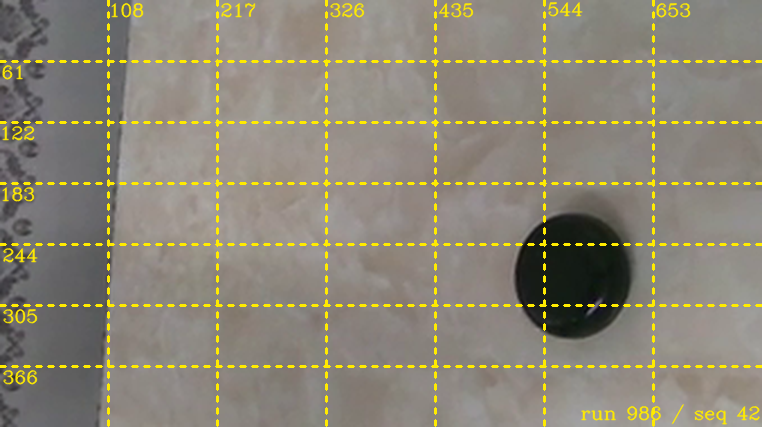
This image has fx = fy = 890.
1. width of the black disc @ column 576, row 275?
46 millimetres.
